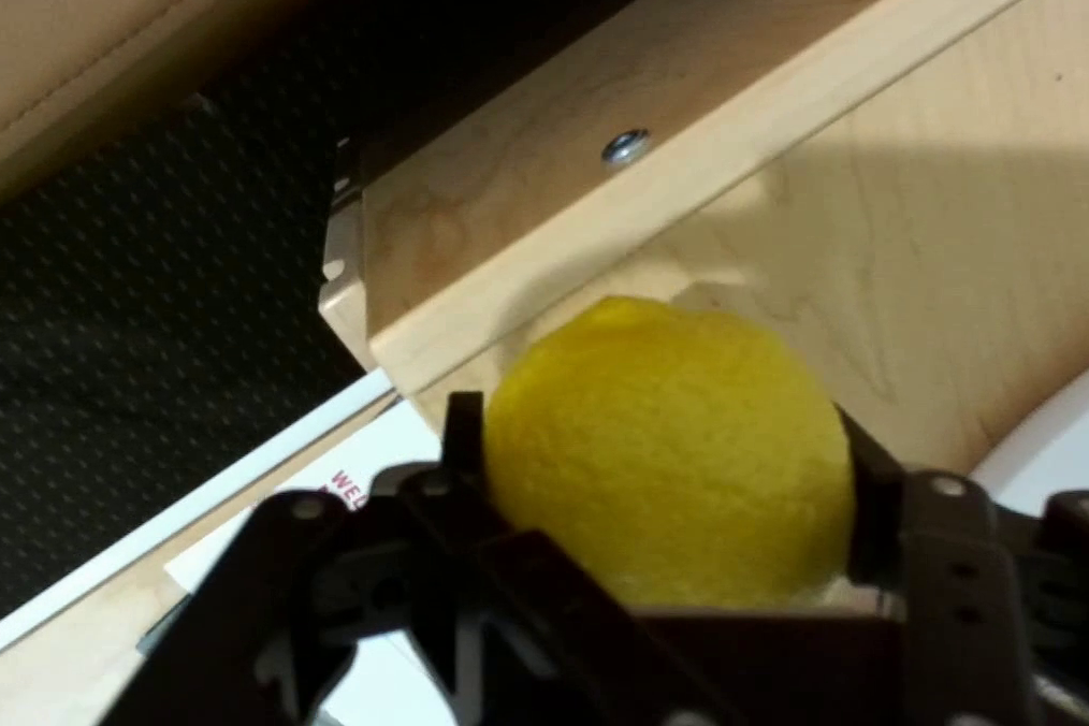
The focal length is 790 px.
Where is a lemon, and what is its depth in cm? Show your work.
Location: (669, 437)
Edge pixels: (484, 450), (847, 455)
Size in the image = √((847 - 484)² + (455 - 450)²) = 363 px
Actual size ≈ 6.2 cm
Distance from the camera = focal length · actual size / size in the image = 790 · 6.2 / 363 = 13.5 cm
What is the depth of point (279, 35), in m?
0.846
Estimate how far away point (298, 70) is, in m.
0.861
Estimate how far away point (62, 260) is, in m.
0.904
